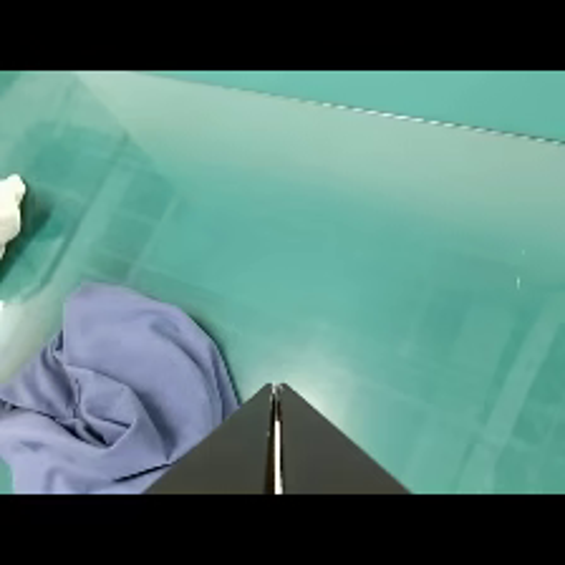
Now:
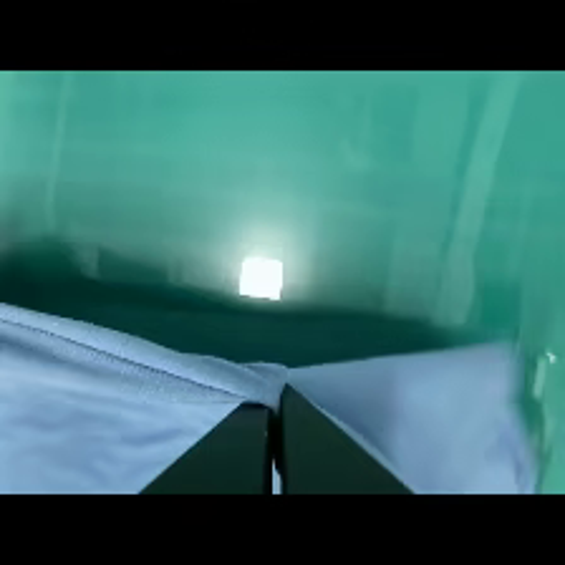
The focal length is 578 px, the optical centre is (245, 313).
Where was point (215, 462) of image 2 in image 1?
on the gripper
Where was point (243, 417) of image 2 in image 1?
on the gripper
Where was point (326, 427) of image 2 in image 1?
on the gripper
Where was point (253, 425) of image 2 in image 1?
on the gripper
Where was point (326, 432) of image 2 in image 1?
on the gripper
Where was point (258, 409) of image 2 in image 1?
on the gripper
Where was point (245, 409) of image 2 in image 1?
on the gripper
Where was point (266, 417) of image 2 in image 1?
on the gripper
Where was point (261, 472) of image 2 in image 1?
on the gripper
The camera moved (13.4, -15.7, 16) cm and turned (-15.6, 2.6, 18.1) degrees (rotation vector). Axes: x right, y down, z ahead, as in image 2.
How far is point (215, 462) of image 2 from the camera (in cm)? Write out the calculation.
In image 1: it moves with the camera, so can't triangulate
Depth ≈ 11.6 cm
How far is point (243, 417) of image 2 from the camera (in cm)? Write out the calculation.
In image 1: it moves with the camera, so can't triangulate
Depth ≈ 14.0 cm
